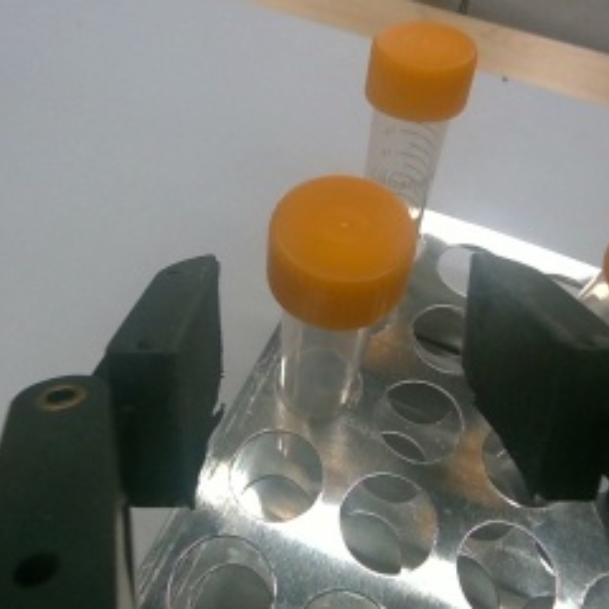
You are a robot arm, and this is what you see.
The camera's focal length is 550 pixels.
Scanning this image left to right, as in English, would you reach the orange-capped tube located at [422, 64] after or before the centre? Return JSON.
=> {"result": "after"}
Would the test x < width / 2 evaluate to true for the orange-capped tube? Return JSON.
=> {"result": "no"}
